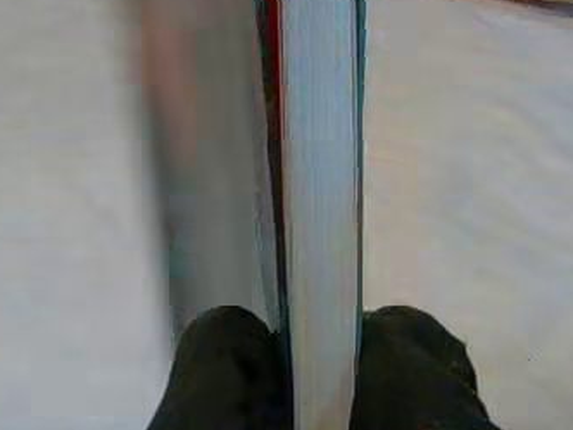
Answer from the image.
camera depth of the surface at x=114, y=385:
0.354 meters
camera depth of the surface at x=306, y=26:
0.071 meters
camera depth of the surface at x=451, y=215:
0.456 meters
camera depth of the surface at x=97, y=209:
0.462 meters
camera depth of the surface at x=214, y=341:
0.079 meters
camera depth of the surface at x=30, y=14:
0.781 meters
